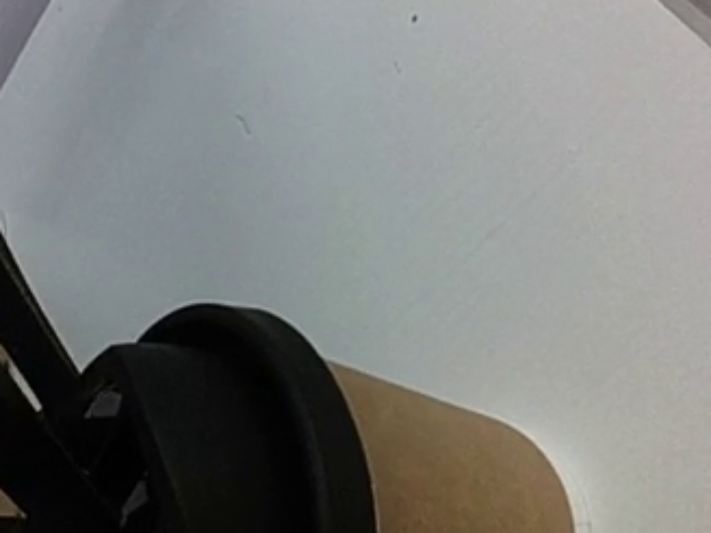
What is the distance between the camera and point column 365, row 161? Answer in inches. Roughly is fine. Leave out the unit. 10
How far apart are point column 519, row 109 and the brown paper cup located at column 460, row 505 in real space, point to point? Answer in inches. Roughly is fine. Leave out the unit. 5
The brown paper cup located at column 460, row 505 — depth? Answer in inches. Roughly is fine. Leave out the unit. 5
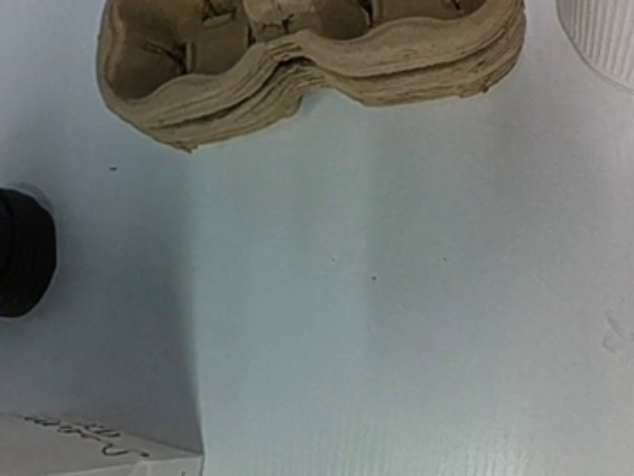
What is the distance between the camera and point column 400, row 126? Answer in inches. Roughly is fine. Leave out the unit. 13
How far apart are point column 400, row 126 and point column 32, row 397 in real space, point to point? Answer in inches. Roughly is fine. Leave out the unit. 12
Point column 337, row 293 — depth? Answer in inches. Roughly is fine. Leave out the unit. 13
